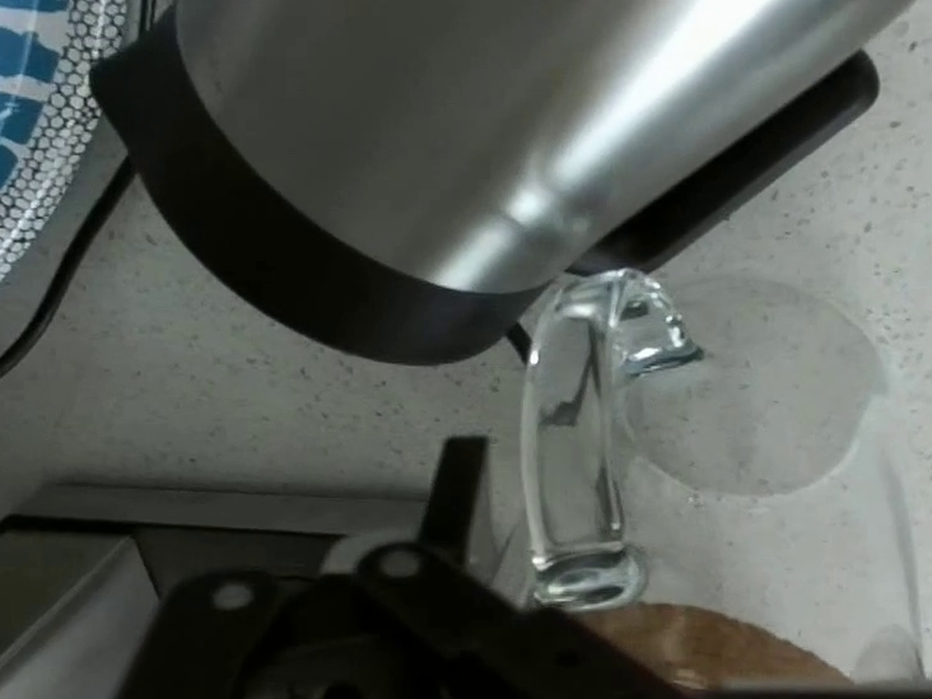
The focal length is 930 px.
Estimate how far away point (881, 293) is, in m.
0.328
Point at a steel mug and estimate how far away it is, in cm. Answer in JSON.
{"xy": [502, 85], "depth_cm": 19.9}
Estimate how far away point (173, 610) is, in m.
0.103
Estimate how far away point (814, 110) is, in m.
0.287
